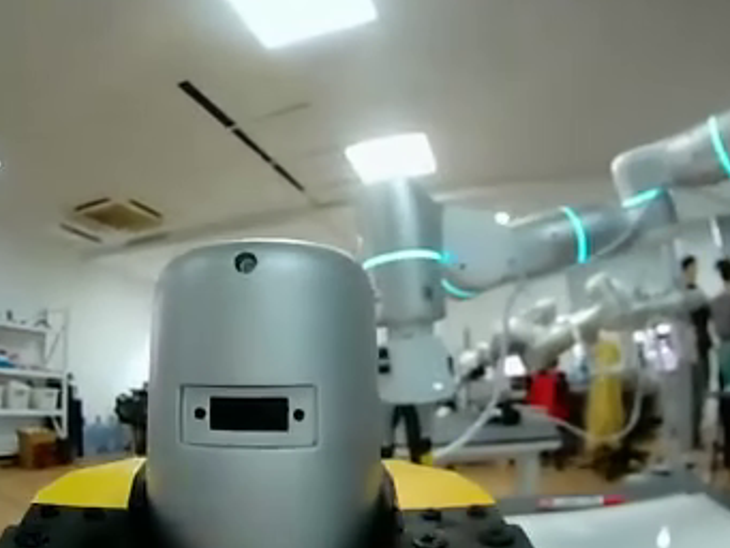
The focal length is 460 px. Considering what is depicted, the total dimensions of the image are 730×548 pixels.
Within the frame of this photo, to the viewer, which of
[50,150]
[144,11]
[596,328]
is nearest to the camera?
[596,328]

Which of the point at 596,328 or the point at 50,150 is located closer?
the point at 596,328

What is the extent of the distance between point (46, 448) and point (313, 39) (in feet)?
13.632

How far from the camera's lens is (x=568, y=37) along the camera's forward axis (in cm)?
216.7

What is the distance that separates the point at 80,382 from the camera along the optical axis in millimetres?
4248

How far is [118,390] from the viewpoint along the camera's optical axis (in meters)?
4.697

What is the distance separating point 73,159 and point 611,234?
3486 mm

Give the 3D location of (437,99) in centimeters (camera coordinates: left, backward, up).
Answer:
(-50.5, -276.6, 111.1)

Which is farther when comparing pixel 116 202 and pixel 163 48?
pixel 116 202

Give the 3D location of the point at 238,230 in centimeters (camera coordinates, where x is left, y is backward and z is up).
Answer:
(129.3, -453.5, 45.5)

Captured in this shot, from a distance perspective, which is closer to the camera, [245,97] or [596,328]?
[596,328]

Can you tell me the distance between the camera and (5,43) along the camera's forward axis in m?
1.603

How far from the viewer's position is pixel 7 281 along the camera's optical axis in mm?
3666

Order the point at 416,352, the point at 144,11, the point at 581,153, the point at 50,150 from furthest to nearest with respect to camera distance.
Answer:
the point at 581,153
the point at 50,150
the point at 144,11
the point at 416,352

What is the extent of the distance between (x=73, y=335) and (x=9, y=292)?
922 mm

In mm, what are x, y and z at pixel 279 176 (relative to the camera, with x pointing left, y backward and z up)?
(688, -3620, 802)

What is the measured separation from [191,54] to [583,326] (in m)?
2.251

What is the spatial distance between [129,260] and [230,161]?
254.3 cm

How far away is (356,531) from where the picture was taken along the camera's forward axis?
78 mm

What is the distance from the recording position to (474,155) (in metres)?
3.503

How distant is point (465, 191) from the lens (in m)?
4.094

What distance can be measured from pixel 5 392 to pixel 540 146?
5.320 meters

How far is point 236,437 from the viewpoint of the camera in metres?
0.073
